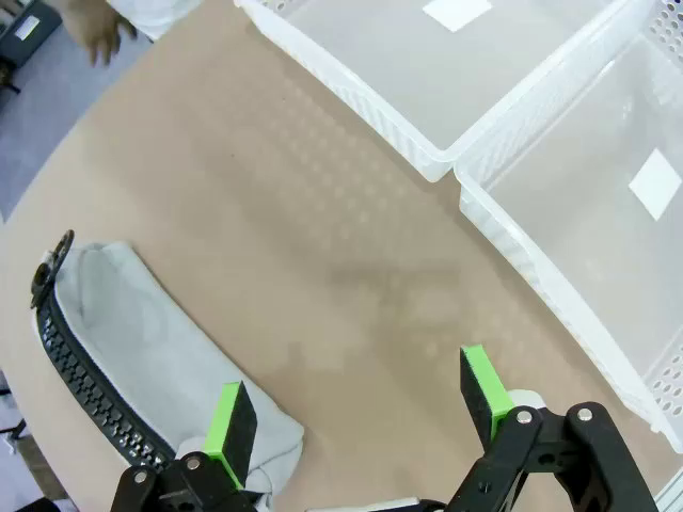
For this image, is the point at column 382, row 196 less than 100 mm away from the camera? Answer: no
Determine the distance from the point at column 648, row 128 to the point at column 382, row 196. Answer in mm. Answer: Approximately 225 mm.
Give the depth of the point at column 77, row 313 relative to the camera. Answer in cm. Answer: Roughly 19.3 cm.
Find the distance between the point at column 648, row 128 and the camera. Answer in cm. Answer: About 22.4 cm from the camera.
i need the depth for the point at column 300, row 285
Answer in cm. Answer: It's roughly 25.3 cm from the lens.
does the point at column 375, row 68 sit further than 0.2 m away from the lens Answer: yes
